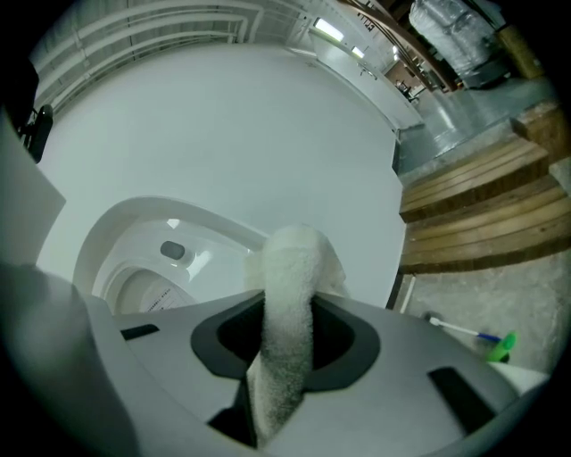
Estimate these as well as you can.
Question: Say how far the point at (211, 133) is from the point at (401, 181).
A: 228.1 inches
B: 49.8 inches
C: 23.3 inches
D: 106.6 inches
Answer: B: 49.8 inches

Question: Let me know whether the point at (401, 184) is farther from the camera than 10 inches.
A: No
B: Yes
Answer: B: Yes

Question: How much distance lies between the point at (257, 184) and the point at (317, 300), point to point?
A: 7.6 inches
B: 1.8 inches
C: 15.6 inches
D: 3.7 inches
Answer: C: 15.6 inches

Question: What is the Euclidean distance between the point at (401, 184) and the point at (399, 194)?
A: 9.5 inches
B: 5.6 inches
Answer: B: 5.6 inches

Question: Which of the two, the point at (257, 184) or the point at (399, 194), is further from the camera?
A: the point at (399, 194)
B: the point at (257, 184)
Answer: A: the point at (399, 194)

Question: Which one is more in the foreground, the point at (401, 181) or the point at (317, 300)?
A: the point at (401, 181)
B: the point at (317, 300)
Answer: B: the point at (317, 300)

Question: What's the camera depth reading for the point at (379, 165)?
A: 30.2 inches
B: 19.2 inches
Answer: A: 30.2 inches

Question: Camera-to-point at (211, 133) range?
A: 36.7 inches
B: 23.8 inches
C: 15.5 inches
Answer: C: 15.5 inches

